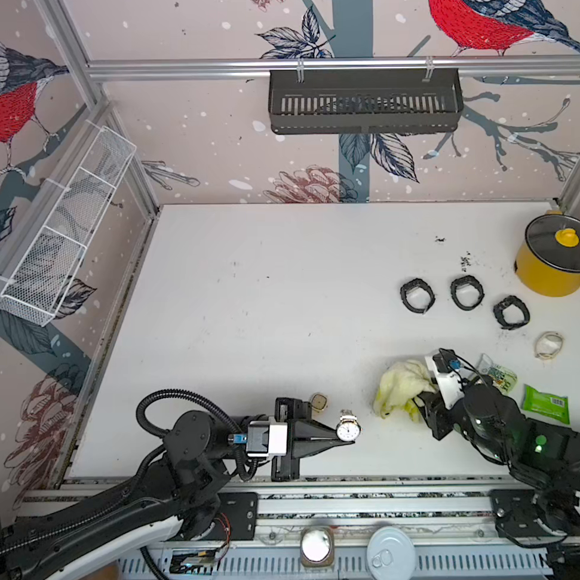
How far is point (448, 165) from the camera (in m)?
1.193
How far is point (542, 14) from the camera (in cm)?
89.0
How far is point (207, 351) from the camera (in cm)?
96.5
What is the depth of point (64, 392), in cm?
89.6
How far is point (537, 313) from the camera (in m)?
1.007
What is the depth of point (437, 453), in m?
0.816
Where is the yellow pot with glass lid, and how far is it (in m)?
(556, 253), 0.985 m
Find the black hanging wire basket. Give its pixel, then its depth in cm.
(330, 102), 108.3 cm
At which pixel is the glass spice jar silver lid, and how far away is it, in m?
(317, 541), 0.635 m
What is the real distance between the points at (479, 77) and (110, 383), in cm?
106.5
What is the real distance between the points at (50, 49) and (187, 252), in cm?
53.7
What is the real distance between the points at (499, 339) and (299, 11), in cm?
82.3
